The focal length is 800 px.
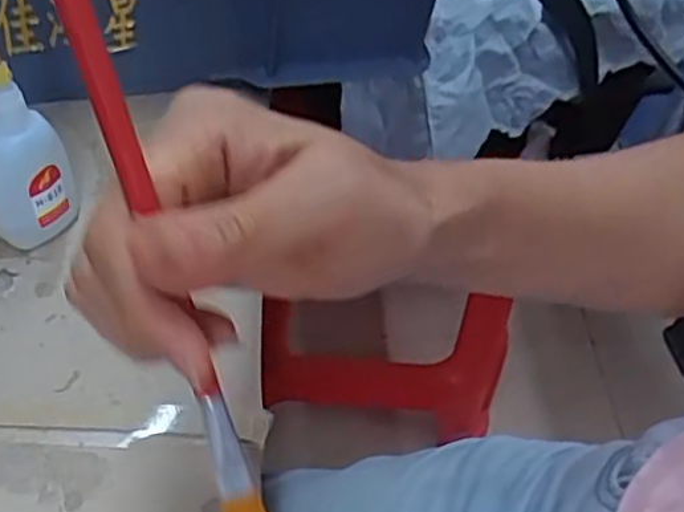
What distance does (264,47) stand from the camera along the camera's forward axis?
461mm

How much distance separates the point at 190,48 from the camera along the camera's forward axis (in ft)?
1.48

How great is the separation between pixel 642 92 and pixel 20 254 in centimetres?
64.2

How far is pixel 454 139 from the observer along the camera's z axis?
71.9cm

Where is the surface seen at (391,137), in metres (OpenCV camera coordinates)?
(0.037, -0.097, 0.717)

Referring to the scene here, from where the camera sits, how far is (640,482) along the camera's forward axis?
0.38 m

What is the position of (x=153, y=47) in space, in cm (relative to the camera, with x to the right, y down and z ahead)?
(-10.6, -11.5, 45.2)

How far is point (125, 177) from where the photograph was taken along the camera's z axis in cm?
19.2

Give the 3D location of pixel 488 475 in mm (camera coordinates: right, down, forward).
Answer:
(85, 131, 487)

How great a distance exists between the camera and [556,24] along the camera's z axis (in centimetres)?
72.3

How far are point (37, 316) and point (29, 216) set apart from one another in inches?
1.99

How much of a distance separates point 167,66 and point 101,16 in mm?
47

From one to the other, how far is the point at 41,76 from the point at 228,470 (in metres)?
0.31

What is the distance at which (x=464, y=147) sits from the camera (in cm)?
73.8

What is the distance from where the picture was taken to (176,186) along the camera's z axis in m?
0.20

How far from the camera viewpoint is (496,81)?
727mm

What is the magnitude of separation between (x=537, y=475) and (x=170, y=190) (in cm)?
33.3
